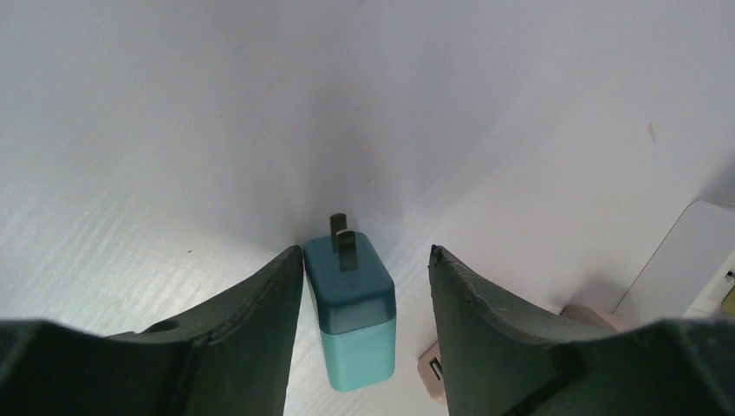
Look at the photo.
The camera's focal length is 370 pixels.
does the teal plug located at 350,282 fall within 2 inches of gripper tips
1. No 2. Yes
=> 2
